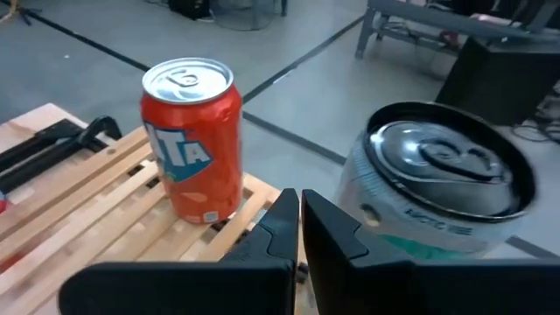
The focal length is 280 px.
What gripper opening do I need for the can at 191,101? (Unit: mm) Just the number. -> 57
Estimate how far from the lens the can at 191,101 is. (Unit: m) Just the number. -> 0.161
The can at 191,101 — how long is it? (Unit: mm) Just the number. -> 125
